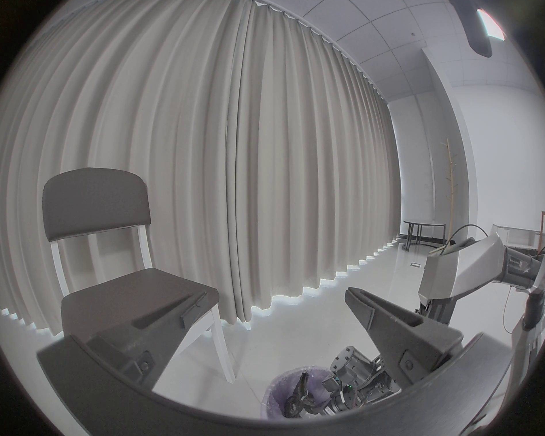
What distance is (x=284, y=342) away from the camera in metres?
0.619

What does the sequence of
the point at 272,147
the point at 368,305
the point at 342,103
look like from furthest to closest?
the point at 342,103 > the point at 272,147 > the point at 368,305

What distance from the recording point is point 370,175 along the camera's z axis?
1.396 meters

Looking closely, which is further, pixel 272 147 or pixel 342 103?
pixel 342 103

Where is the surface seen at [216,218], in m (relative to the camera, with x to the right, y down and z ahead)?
(-0.254, 0.001, 0.647)

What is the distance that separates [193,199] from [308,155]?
0.742 m

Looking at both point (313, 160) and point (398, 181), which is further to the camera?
point (398, 181)

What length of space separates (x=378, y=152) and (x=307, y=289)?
1768 millimetres

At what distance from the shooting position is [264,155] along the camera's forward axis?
2.486 feet

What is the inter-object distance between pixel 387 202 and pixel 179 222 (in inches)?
90.02

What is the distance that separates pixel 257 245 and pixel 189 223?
0.373m

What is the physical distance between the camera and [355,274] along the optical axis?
1.277m

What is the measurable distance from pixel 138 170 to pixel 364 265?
197.7 centimetres

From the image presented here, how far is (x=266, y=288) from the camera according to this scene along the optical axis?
33.13 inches

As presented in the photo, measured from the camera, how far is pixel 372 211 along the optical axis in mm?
1460

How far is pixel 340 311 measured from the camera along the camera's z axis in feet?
2.657

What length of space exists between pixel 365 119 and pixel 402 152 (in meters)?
1.411

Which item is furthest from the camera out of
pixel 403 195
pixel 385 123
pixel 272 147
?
pixel 403 195

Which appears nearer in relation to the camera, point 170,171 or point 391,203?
point 170,171

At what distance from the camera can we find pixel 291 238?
2.976 ft

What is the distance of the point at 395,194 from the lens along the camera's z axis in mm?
1909

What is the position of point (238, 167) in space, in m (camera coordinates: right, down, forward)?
(-0.157, -0.238, 0.667)

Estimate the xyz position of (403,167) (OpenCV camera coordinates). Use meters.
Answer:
(2.327, -0.891, 2.030)
